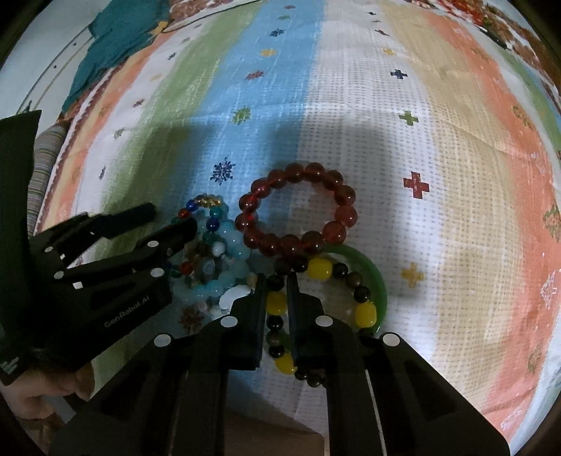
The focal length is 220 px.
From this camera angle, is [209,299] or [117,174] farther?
[117,174]

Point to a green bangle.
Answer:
(379, 280)

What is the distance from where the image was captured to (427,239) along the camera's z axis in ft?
0.369

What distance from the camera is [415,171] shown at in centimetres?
12.3

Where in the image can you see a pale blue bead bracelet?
(231, 253)

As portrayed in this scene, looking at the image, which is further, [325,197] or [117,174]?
[117,174]

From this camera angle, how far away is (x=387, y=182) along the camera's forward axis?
12.6cm

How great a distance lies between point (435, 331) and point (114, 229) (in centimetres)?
23.6

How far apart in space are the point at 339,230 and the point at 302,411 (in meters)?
0.123

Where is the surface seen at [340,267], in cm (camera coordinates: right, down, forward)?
(3.4, 2.2, 11.9)

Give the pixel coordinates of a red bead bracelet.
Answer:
(345, 214)

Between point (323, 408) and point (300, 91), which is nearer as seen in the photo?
point (323, 408)

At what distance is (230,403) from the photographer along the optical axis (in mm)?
116

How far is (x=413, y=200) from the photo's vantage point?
0.119 metres

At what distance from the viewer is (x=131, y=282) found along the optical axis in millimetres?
76

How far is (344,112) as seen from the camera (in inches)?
5.70

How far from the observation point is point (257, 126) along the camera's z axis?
0.530ft

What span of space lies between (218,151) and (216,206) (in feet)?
0.170

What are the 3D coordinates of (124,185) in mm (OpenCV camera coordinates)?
(-167, -48, 184)

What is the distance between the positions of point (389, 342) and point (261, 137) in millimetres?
157
